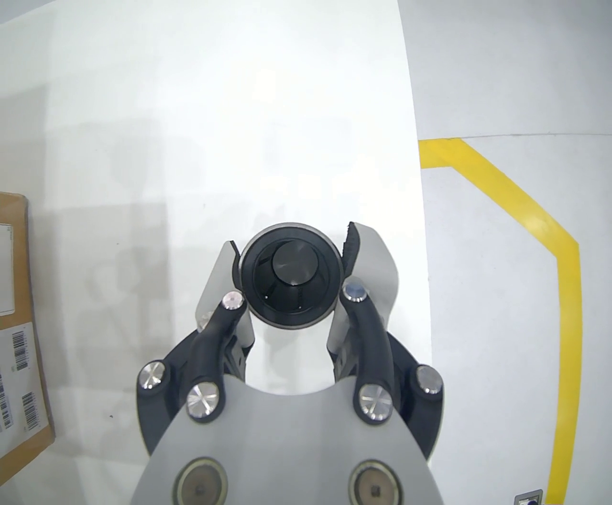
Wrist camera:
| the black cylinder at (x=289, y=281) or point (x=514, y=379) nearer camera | black cylinder at (x=289, y=281) |
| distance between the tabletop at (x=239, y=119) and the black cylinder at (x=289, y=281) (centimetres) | 14.0 |
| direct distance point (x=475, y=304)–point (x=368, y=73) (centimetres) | 84.9 |
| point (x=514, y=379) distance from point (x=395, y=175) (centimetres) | 102.0 |
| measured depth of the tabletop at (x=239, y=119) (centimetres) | 17.4 |
